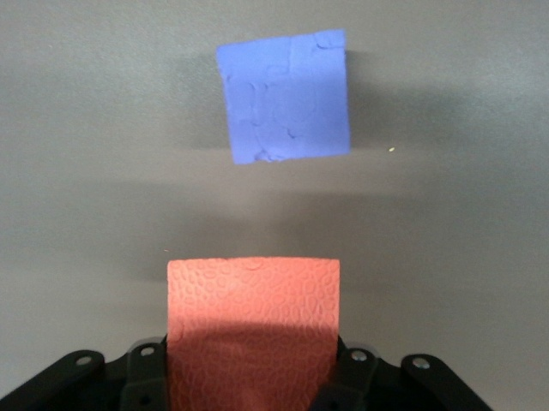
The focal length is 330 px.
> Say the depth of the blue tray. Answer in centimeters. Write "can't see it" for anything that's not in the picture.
can't see it
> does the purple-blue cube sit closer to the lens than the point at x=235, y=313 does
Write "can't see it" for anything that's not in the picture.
nope
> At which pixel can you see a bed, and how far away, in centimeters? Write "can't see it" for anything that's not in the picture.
can't see it
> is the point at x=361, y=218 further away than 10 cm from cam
yep
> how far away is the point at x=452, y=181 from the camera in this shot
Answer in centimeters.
around 23.6 cm
